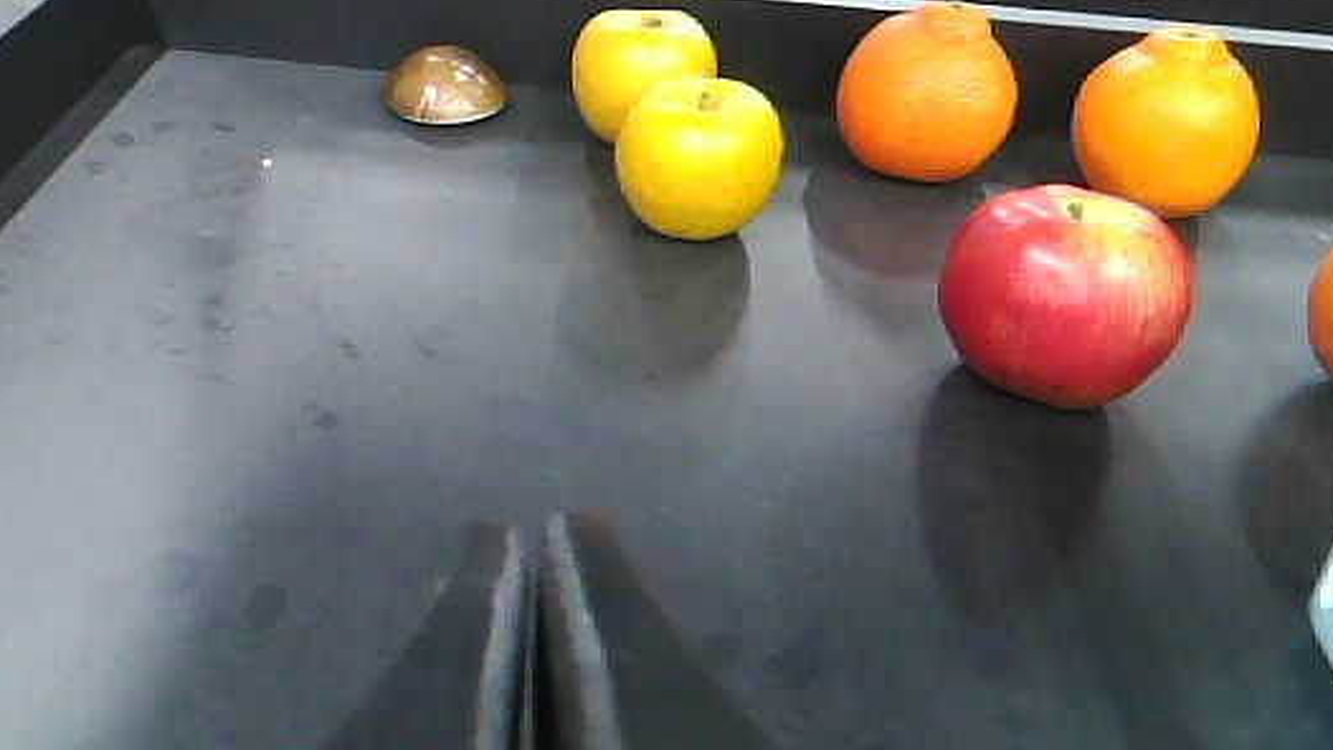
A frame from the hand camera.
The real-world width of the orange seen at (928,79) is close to 10 centimeters.
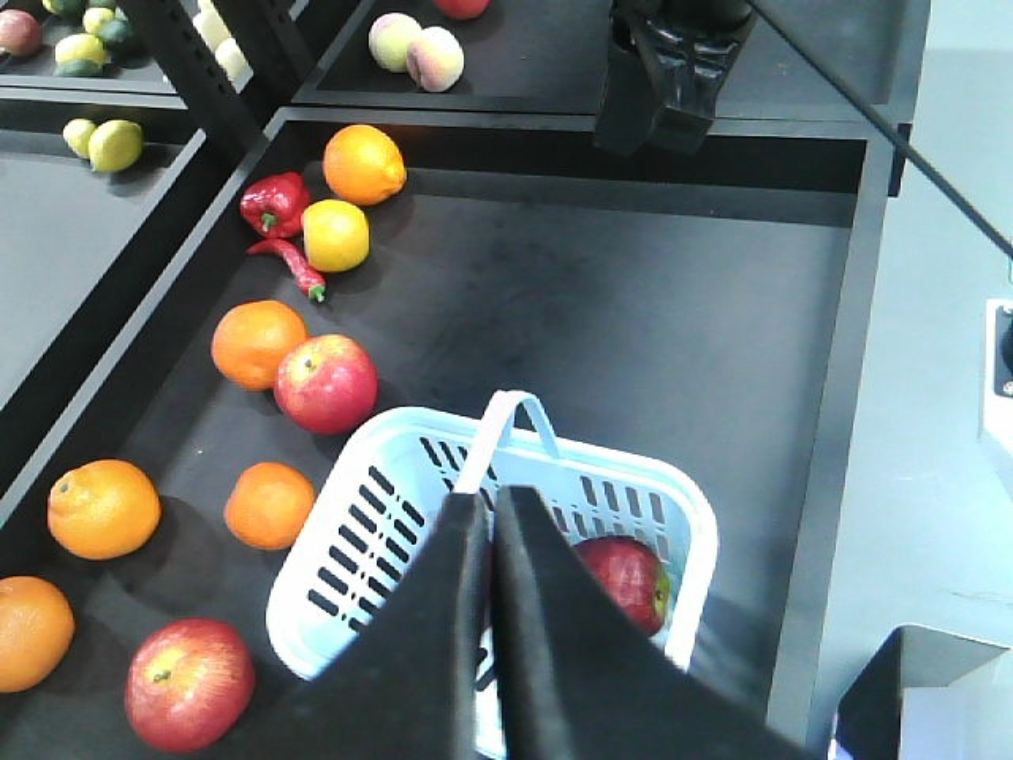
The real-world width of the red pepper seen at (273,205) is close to 9 centimeters.
